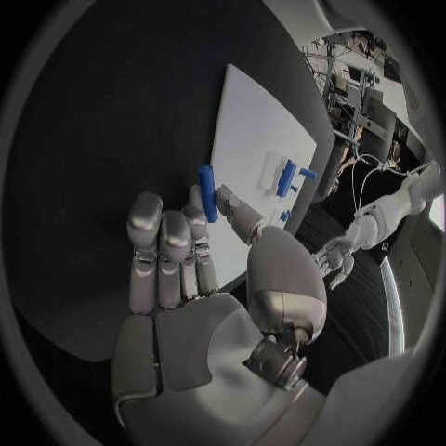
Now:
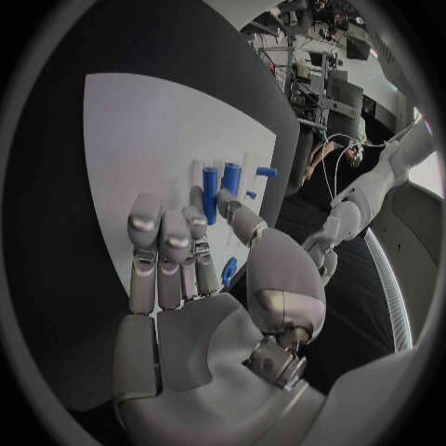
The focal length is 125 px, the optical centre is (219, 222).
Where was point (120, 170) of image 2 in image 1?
[233, 138]
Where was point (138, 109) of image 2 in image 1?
[251, 102]
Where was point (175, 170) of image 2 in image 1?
[259, 152]
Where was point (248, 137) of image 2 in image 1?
[300, 141]
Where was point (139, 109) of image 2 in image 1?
[251, 103]
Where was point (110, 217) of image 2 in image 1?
[216, 169]
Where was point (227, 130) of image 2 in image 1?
[289, 134]
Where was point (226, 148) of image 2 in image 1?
[286, 146]
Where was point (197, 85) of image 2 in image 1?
[279, 97]
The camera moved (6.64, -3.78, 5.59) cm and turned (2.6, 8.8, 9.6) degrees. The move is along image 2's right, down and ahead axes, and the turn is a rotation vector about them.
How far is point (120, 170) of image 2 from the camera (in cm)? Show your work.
Match in image 1: (233, 138)
Lens distortion: too large to triangulate
Estimated depth ~ 8.3 cm
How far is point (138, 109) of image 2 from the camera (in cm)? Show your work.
Match in image 1: (251, 102)
Lens distortion: too large to triangulate
Estimated depth ~ 7.4 cm
